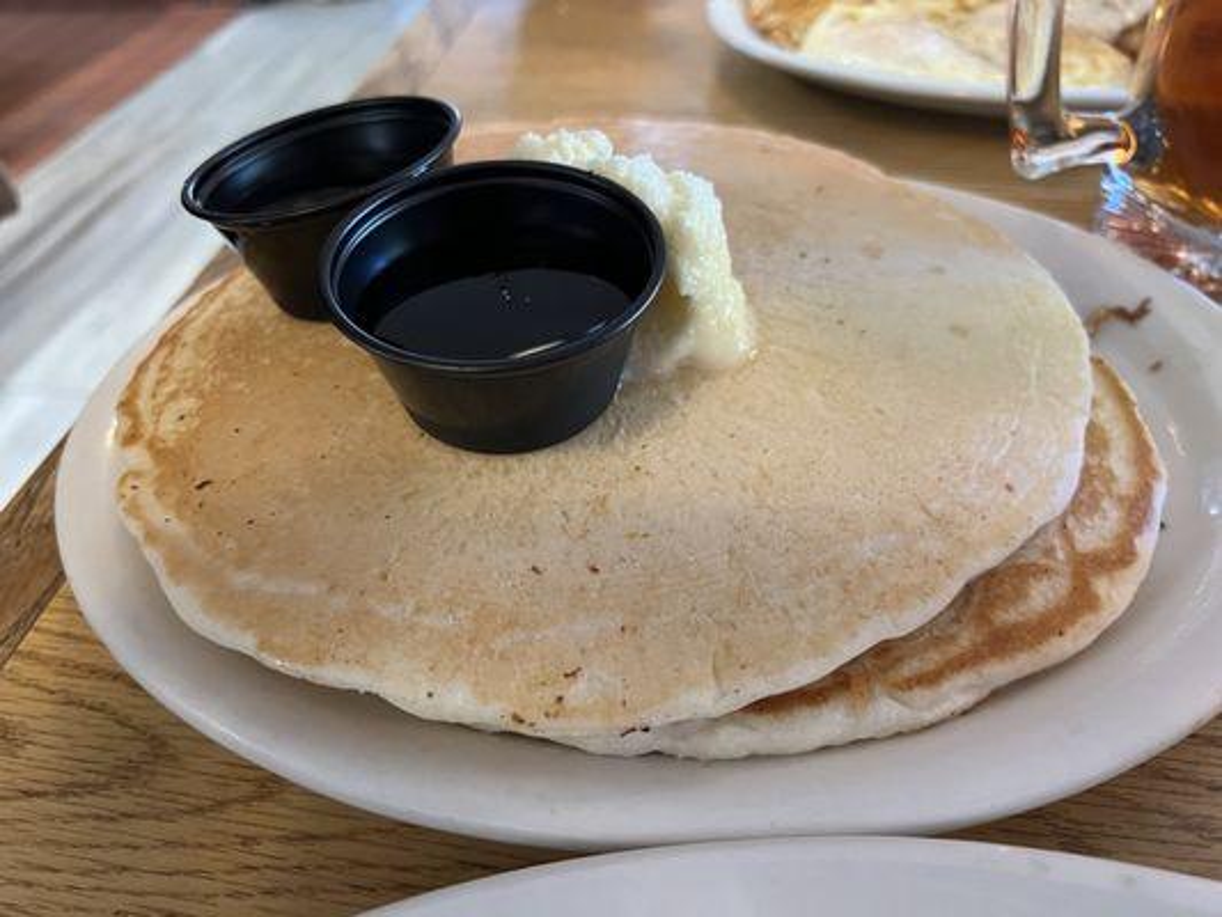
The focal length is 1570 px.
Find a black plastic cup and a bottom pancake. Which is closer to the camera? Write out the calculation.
Black plastic cup: at (487, 248), depth: about 33.6 cm
Bottom pancake: at (975, 624), depth: about 29.5 cm
Depths: 29.5 < 33.6
Answer: bottom pancake
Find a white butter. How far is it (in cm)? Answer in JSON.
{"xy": [693, 257], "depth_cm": 31.9}
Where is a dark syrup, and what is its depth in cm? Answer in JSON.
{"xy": [496, 312], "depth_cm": 31.7}
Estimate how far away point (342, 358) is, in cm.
34.6
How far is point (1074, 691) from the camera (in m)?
0.287
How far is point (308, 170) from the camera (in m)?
0.371
